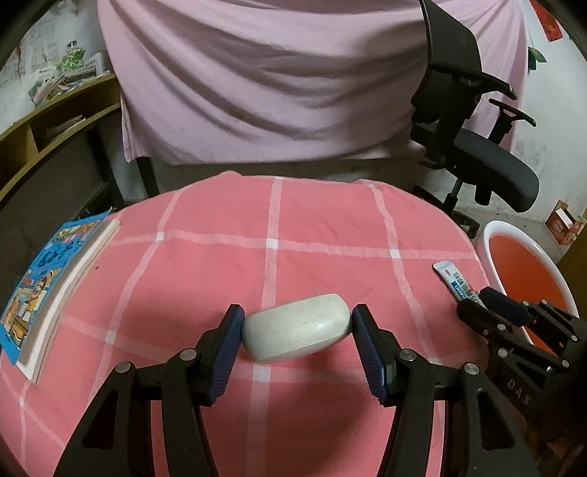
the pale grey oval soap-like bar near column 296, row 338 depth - 3.8 inches
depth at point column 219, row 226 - 7.5 inches
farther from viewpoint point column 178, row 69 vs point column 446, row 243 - point column 178, row 69
